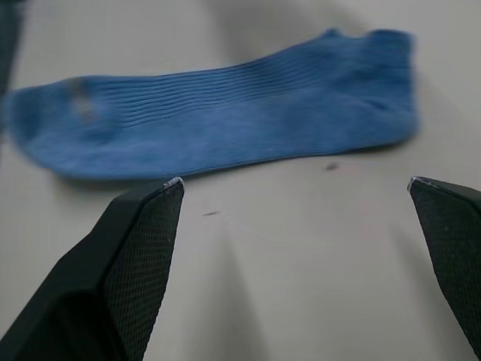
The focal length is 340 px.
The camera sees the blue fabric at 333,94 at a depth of 18.7 cm.
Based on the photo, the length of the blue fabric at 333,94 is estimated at 20.5 cm.
